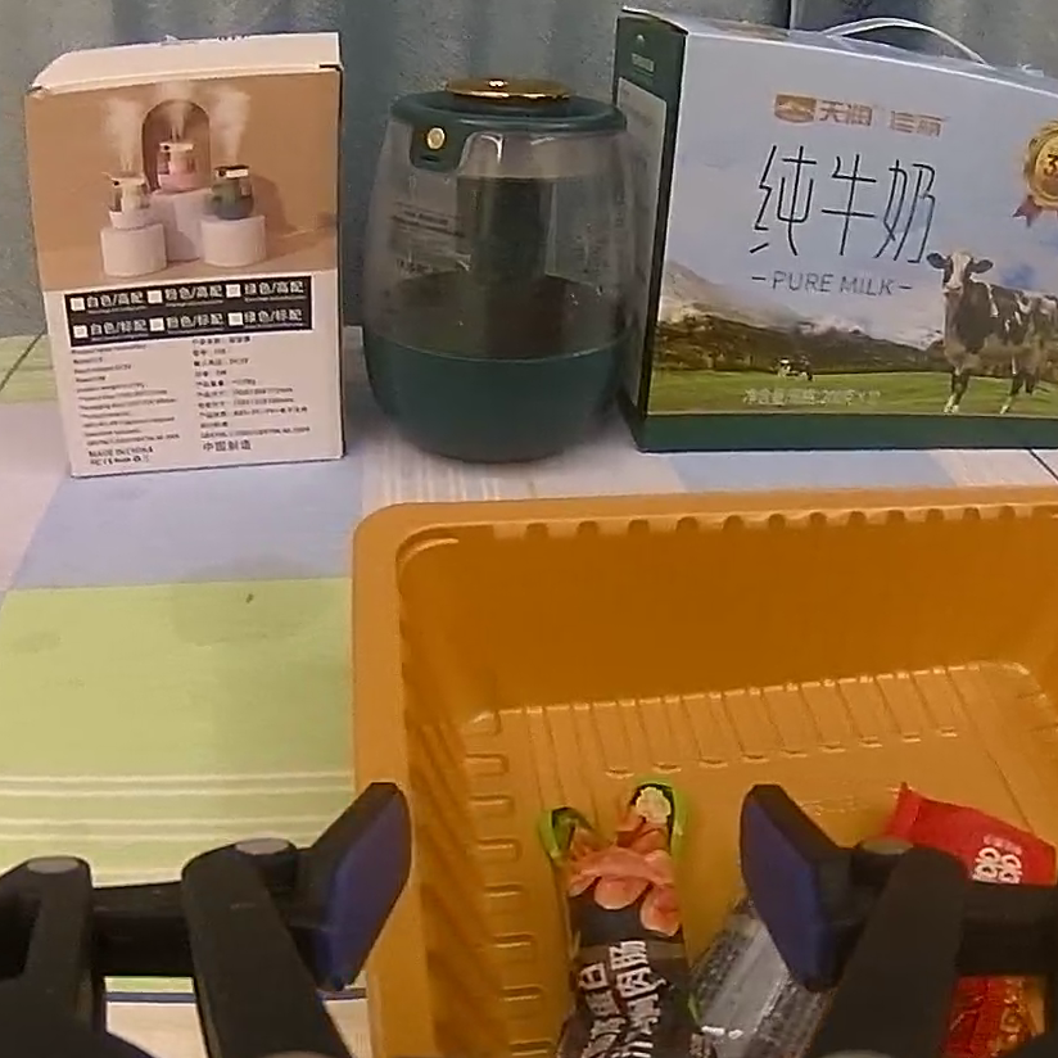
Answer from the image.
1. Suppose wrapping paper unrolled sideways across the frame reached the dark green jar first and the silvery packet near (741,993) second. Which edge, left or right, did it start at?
left
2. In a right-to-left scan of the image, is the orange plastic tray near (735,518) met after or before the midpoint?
before
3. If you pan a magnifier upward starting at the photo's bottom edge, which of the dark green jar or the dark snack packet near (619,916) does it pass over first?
the dark snack packet
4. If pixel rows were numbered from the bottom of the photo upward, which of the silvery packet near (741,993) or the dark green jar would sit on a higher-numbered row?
the dark green jar
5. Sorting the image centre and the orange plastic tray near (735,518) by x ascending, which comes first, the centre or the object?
the centre
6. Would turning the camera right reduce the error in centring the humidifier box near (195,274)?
no
